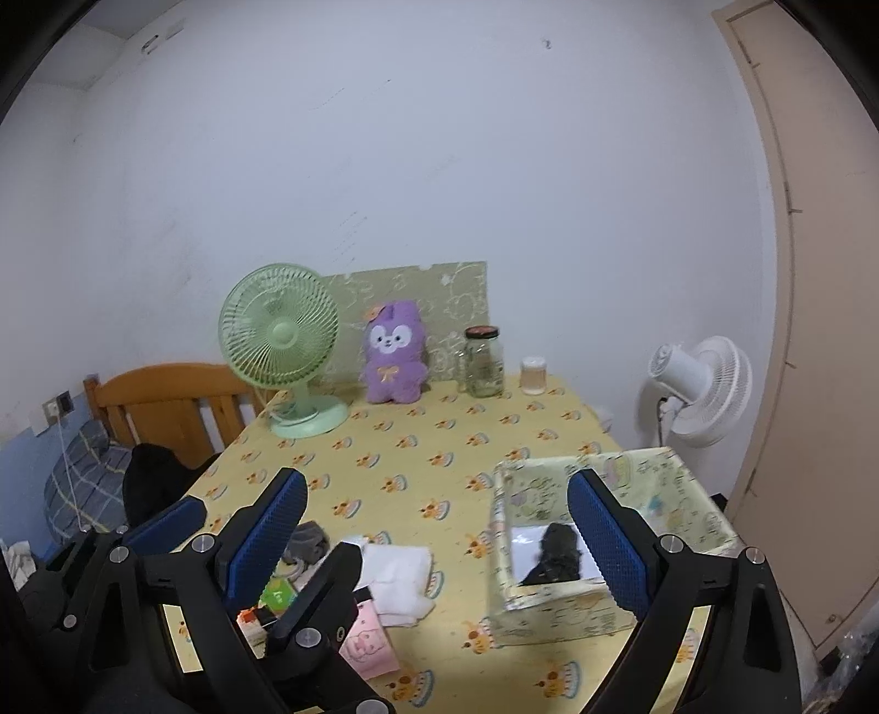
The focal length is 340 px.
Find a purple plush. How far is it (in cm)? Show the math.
Position in the image: (395, 370)
Endpoints: (394, 301), (394, 401)
Size in the image = 401 - 301 = 100 px
True size ≈ 22.5 cm
Distance = focal length · true size / size in the image = 340 · 22.5 / 100 = 76.5 cm
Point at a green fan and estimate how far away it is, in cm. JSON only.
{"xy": [279, 318], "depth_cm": 50.3}
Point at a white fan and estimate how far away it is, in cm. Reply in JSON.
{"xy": [706, 380], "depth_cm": 62.3}
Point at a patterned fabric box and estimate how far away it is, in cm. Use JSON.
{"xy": [651, 481], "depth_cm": 30.8}
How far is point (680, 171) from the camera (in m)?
0.623
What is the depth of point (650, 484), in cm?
30.8
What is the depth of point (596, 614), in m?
0.185
